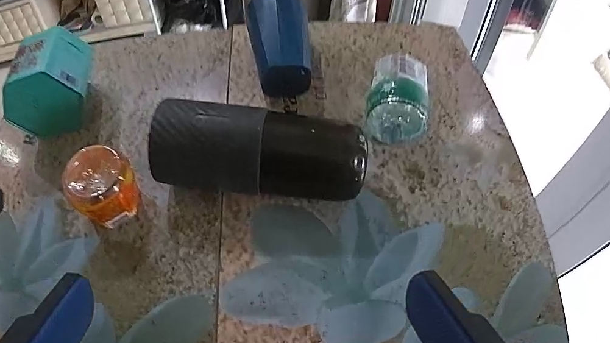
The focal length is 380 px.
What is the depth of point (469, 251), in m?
0.29
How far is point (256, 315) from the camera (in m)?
0.28
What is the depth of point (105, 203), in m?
0.29
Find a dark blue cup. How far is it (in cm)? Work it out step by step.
Location: (276, 12)
Edge pixels: (252, 49), (309, 37)
Apparent size = √((309 - 252)² + (49 - 37)²) = 58 px
True size ≈ 6.3 cm
Distance = focal length · true size / apparent size = 380 · 6.3 / 58 = 41.3 cm
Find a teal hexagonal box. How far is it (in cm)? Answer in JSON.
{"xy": [46, 83], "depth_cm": 34.4}
